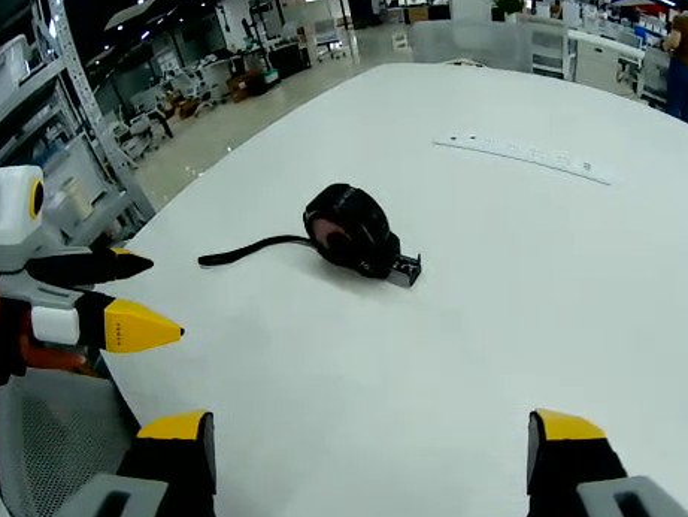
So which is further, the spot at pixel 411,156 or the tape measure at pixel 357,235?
the spot at pixel 411,156
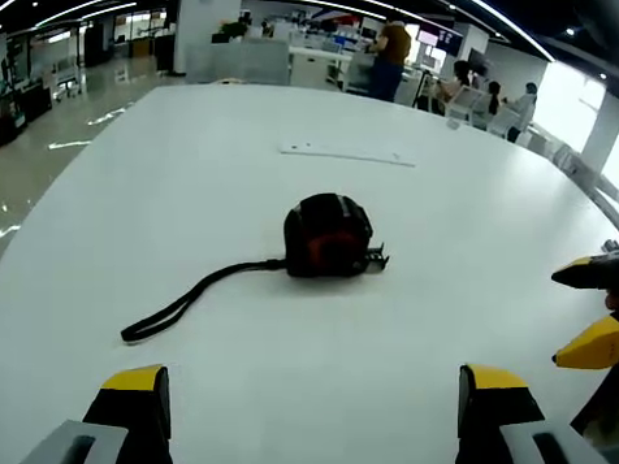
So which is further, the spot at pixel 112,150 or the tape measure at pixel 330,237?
the spot at pixel 112,150
